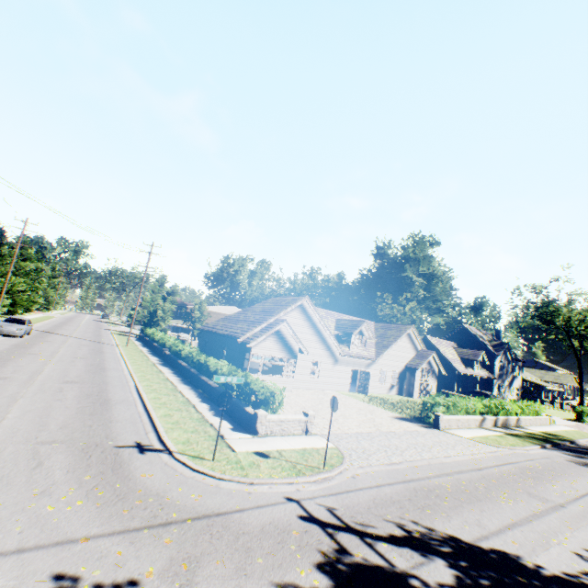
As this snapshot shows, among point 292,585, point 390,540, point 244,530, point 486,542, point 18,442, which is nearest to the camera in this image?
point 292,585

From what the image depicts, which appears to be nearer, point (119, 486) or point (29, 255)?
point (119, 486)

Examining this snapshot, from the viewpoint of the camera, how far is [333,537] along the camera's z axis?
21.1 ft

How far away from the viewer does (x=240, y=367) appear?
22.0 metres

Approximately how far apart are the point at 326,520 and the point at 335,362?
20476mm

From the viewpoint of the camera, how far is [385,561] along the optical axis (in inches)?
234

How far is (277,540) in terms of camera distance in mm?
5977

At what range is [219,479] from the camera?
7941 mm

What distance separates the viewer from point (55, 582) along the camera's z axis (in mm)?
4281

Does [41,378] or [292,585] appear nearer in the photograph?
[292,585]

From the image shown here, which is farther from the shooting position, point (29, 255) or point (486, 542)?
point (29, 255)

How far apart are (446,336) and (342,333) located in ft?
104

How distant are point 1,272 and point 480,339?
2554 inches

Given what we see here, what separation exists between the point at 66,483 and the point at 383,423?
52.0 feet

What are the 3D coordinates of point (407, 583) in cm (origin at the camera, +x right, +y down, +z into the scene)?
(211, 538, 546)

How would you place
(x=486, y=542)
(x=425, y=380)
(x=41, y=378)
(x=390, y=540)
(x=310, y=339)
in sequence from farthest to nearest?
(x=425, y=380) > (x=310, y=339) > (x=41, y=378) > (x=486, y=542) > (x=390, y=540)

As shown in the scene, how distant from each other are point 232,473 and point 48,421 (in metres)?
6.70

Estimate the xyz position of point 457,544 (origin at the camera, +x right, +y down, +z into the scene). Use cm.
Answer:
(387, 590, 693)

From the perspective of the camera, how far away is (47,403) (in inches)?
447

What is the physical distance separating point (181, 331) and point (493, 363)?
58863 millimetres

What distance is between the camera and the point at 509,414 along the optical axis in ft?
82.8

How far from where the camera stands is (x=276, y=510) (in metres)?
7.01

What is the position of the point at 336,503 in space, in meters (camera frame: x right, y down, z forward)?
(1.14, 5.59, 7.87)
